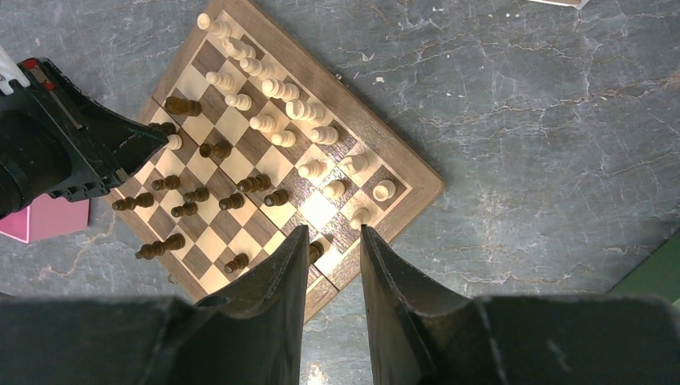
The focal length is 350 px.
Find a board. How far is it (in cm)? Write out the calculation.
Location: (248, 230)
Opposite edges: (157, 87), (356, 274)
Apparent size = sqrt((356 - 157)^2 + (274 - 87)^2) = 273 px
True size ≈ 28.5 cm
Distance = focal length * true size / apparent size = 350 * 28.5 / 273 = 36.5 cm
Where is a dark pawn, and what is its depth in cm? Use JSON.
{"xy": [168, 184], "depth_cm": 36.5}
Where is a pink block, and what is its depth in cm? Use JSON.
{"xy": [55, 216], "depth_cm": 41.2}
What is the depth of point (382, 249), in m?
0.113
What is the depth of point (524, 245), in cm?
30.6
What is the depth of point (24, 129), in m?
0.222
